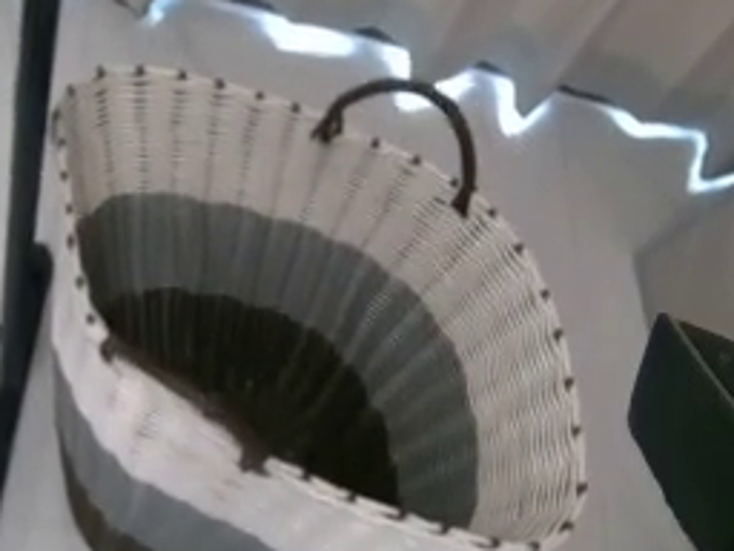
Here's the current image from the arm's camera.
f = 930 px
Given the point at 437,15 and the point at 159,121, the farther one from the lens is the point at 437,15.
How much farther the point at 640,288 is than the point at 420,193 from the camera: 0.71 m.
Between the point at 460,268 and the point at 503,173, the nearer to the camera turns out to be the point at 460,268.
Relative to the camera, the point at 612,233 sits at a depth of 1.58 m.
